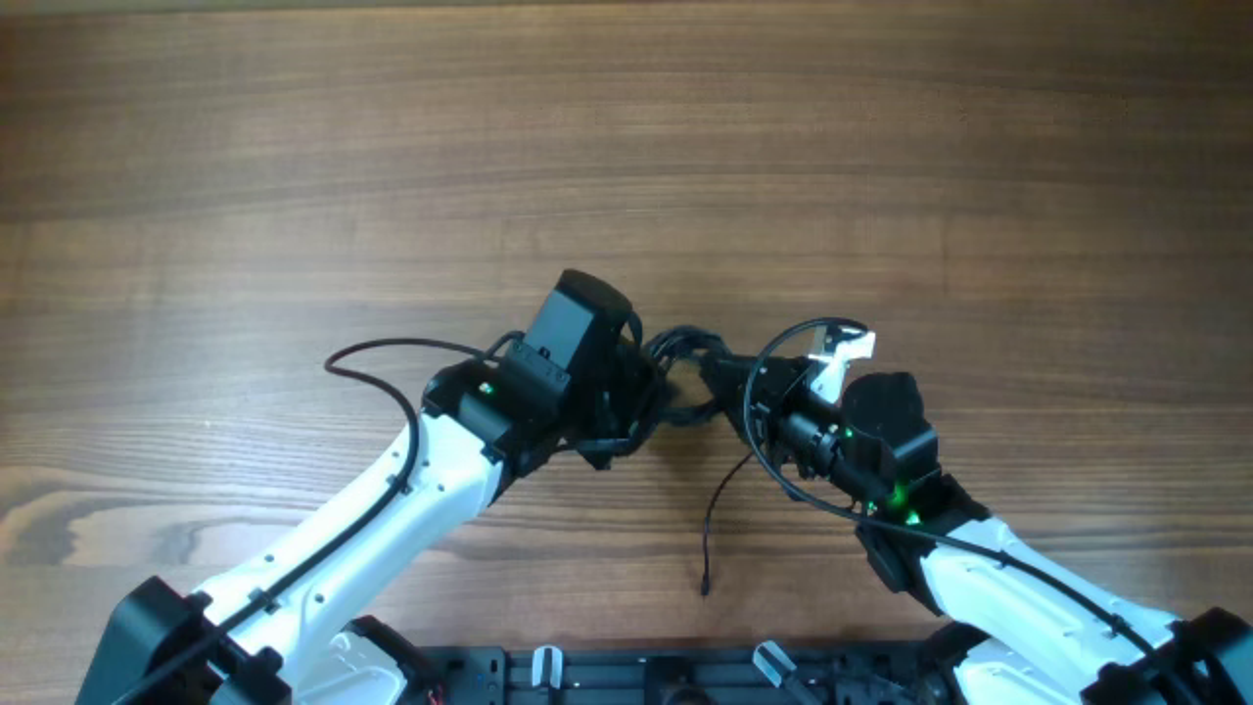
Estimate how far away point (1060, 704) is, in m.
0.566
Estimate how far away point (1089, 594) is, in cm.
52.0
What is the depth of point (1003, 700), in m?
0.619
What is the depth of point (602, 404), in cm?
68.0
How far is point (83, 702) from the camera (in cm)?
42.8
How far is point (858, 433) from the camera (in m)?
0.638
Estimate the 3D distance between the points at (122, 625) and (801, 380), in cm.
50.4
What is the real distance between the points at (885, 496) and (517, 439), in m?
0.280
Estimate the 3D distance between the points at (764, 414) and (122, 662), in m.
0.467
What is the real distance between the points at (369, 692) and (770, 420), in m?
0.363
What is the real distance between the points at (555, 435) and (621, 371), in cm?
13.8
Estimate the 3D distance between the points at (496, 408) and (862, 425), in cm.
26.0
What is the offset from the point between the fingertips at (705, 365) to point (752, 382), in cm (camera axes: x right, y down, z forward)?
4.1, 1.6, -1.1
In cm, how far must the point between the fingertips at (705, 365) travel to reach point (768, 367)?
6.6
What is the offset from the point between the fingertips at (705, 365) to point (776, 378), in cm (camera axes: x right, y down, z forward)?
5.5, 1.1, -5.6
